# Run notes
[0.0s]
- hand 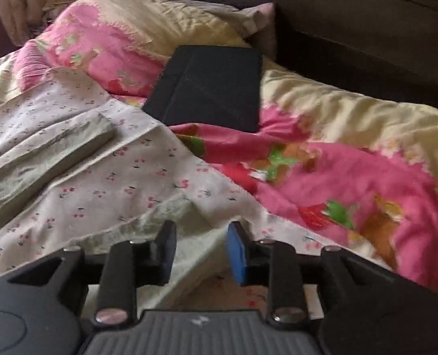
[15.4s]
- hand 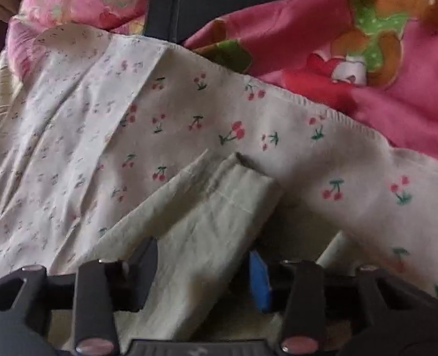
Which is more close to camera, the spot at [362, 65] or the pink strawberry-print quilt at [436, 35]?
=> The pink strawberry-print quilt at [436, 35]
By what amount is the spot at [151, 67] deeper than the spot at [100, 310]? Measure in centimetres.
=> 18.7 cm
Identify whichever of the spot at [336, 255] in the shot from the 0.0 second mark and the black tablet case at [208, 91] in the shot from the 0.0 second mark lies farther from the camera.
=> The black tablet case at [208, 91] in the shot from the 0.0 second mark
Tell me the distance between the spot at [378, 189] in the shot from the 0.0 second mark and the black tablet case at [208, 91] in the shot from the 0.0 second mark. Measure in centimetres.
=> 27.4 cm
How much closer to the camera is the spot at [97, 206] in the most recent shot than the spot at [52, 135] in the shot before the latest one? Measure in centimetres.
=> 15.9 cm
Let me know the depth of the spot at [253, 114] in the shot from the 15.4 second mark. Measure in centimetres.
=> 19.7 cm
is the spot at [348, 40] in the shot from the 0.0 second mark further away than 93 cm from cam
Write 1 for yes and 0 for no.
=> 0
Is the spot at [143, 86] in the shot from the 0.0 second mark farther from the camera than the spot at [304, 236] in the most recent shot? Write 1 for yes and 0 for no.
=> 1
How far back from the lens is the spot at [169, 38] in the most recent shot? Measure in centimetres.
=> 26.3 cm
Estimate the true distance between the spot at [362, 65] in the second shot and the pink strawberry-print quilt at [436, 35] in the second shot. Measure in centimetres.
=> 4.2 cm
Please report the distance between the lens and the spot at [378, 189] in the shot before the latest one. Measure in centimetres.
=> 24.3 cm
